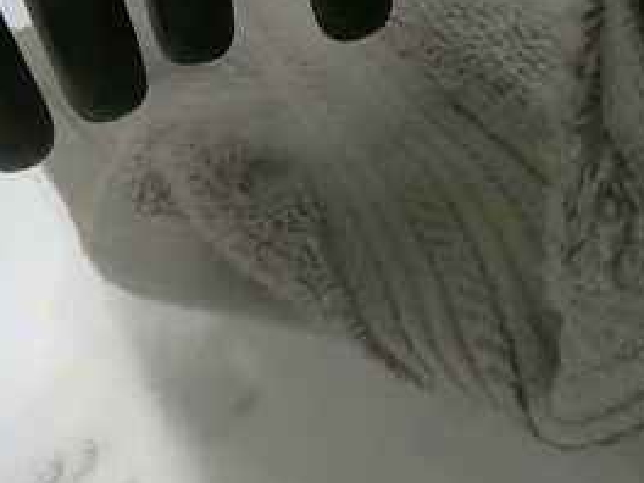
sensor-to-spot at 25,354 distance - 24.2cm.
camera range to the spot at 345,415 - 16.9cm.
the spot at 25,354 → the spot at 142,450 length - 6.5cm.
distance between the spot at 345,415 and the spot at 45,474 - 7.4cm.
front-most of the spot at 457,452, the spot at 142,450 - The spot at 457,452.
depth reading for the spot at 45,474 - 20.3cm.
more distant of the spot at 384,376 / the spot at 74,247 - The spot at 74,247.
